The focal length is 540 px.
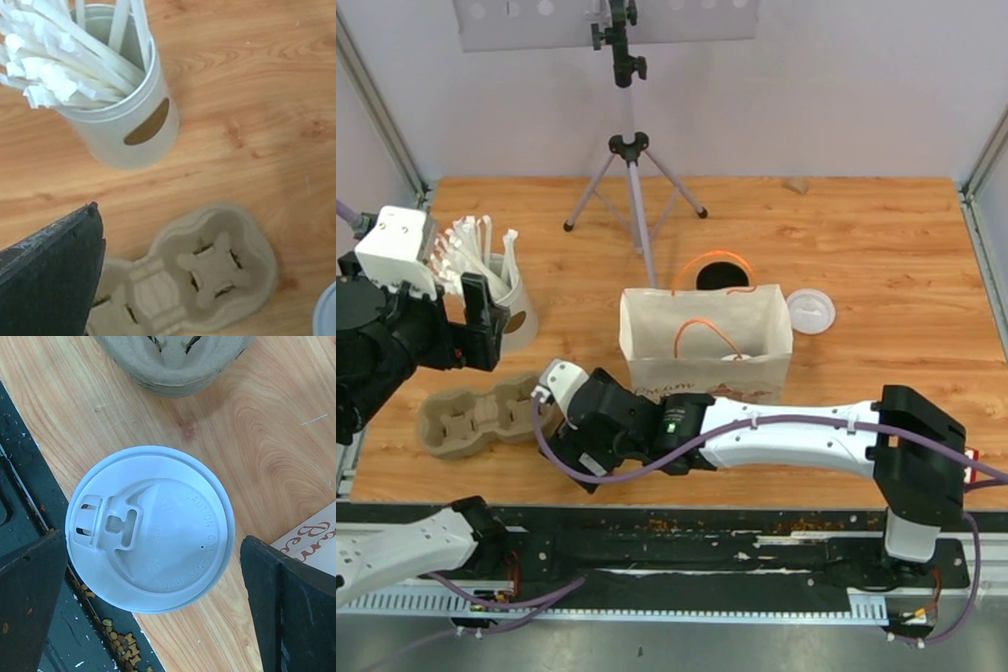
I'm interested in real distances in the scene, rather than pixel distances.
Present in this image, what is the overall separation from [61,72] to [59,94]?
1.5 centimetres

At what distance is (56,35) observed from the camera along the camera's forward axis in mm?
400

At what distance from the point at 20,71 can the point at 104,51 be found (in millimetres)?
96

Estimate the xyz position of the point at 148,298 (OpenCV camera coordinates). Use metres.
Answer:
(-0.014, 0.112, 0.479)

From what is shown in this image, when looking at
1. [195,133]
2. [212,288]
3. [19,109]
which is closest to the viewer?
[212,288]

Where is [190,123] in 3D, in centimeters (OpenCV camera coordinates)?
(2.8, -4.9, 60.3)

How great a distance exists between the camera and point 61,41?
0.38 m

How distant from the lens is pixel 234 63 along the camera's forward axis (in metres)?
0.62

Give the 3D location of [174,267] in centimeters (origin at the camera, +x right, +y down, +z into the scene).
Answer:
(0.9, 9.2, 51.3)

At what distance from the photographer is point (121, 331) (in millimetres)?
512

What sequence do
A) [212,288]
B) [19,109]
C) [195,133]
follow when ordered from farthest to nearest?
1. [19,109]
2. [195,133]
3. [212,288]

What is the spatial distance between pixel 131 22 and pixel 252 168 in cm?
20.0

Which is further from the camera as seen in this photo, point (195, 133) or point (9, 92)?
point (9, 92)

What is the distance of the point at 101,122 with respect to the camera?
0.47 meters

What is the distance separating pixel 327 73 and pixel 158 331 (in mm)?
337

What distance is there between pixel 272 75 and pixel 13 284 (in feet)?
1.78

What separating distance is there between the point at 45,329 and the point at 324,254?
46.6 cm

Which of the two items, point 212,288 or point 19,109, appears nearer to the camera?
point 212,288

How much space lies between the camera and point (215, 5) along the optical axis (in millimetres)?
644

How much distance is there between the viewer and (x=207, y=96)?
2.001 ft

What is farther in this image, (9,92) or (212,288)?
(9,92)

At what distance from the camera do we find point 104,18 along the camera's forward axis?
500 mm

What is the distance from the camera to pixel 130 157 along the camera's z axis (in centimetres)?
56.0
